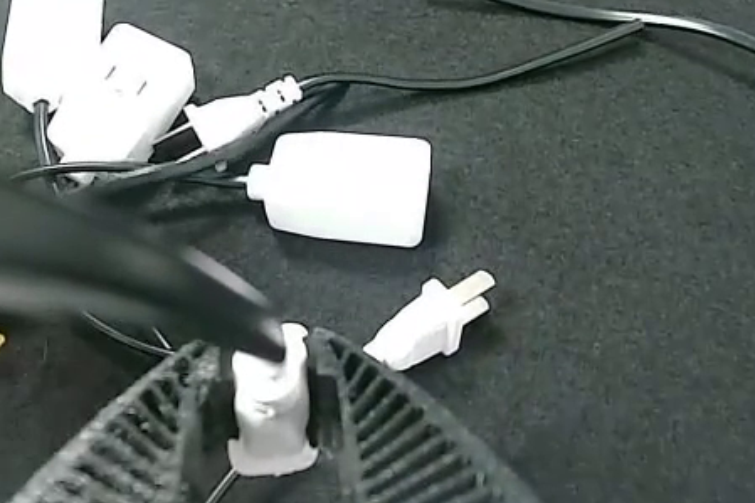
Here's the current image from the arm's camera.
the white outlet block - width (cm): 3.2
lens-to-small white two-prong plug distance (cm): 12.0
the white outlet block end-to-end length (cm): 5.6
